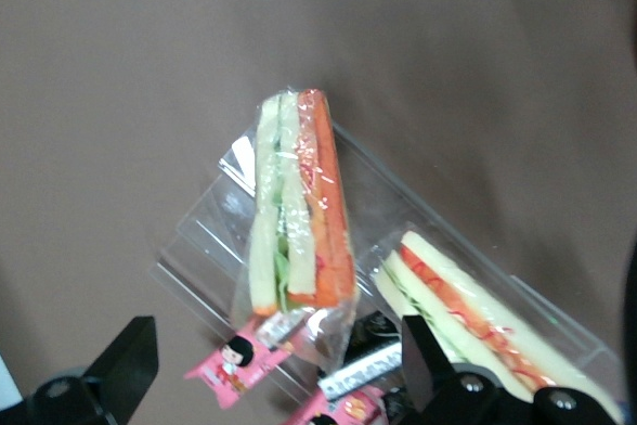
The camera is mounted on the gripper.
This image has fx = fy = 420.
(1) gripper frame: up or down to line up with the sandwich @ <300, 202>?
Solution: up
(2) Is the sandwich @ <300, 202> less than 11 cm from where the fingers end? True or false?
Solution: true
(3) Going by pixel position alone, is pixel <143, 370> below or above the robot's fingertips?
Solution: below
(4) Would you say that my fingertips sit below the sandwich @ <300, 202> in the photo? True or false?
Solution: true
